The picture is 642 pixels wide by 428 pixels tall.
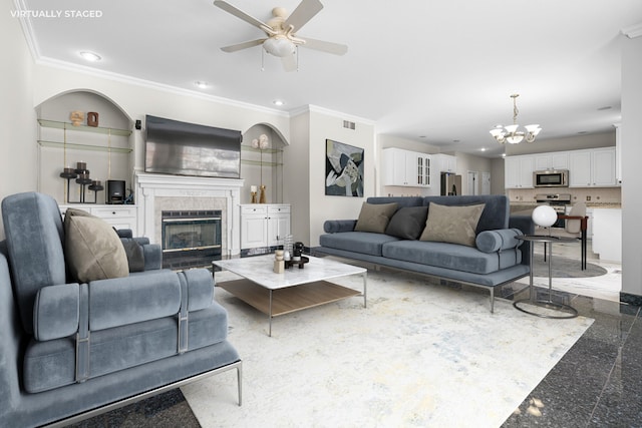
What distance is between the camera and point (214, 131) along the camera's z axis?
508 centimetres

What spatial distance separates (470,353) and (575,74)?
175 inches

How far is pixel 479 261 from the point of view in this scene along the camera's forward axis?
276 cm

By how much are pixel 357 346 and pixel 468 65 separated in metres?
3.79

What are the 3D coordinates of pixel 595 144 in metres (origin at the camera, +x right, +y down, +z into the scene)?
(6.94, -1.75, 7.86)

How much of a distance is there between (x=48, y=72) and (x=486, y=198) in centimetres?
543

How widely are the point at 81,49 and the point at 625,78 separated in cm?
577

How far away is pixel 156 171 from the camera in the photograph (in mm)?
4551

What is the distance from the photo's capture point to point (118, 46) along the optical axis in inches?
139

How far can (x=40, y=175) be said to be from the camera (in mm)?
4074

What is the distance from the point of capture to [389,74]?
432cm

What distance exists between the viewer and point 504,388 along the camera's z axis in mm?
1592

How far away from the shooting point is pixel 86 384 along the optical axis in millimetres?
1123

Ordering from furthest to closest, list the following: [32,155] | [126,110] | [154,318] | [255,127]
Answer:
[255,127] → [126,110] → [32,155] → [154,318]

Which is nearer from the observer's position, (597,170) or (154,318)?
(154,318)

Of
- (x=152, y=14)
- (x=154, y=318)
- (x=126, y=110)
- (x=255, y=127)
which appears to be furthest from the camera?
(x=255, y=127)

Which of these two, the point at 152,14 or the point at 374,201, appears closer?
the point at 152,14

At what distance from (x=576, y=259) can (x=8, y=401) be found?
22.1 feet

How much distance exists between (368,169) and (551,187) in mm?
5466

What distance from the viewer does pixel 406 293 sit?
324 centimetres

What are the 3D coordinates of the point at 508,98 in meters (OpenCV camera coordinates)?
(3.16, -1.95, 5.25)

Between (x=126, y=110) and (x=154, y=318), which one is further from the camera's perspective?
(x=126, y=110)

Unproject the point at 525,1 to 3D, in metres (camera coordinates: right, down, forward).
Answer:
(1.80, -1.87, 2.73)
